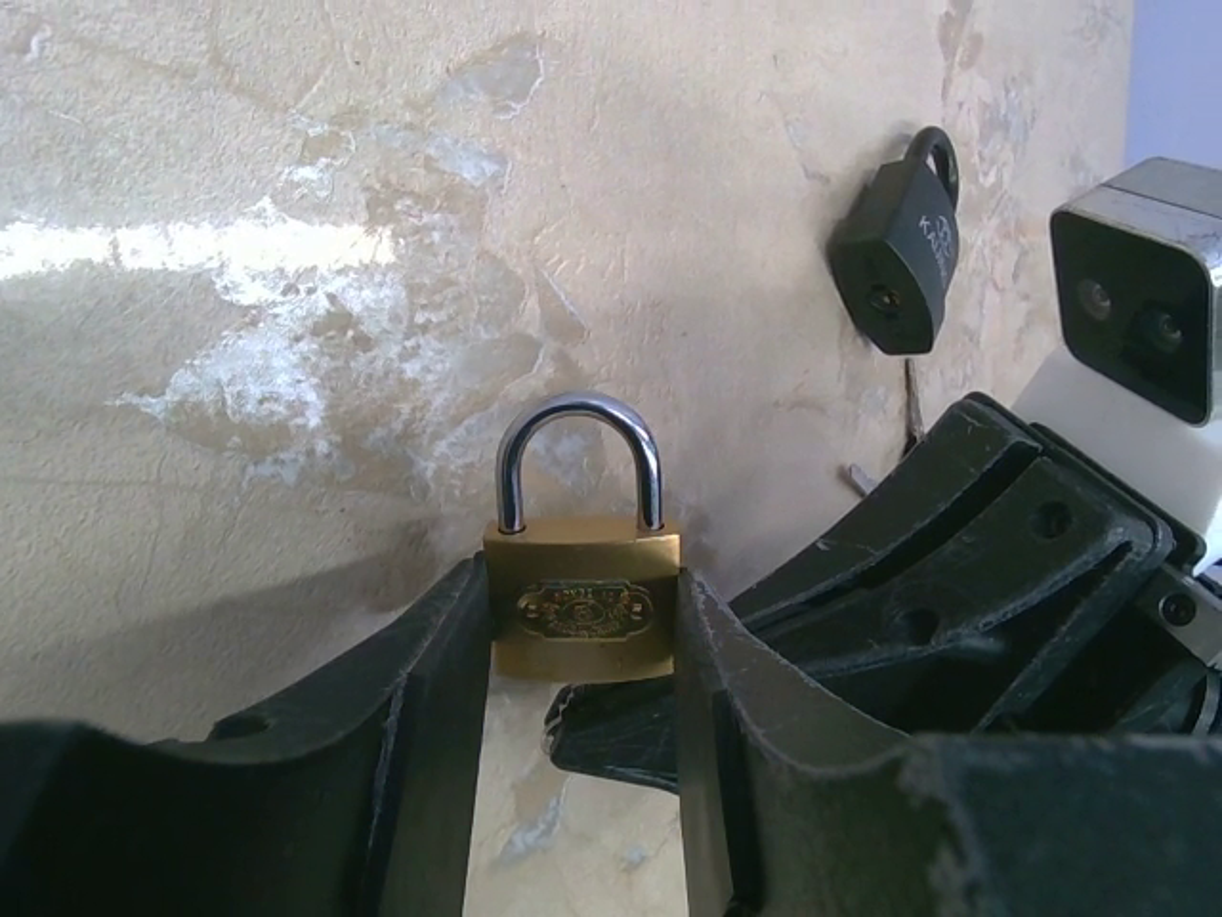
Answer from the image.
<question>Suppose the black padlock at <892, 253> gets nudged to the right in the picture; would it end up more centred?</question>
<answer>no</answer>
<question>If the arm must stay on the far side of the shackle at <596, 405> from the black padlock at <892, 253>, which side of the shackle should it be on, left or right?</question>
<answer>left</answer>
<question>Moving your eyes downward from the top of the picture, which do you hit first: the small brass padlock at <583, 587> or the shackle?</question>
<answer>the shackle</answer>
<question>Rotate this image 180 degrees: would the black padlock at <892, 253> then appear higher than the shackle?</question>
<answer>no</answer>
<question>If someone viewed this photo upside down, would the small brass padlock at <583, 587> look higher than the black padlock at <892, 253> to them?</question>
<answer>yes</answer>
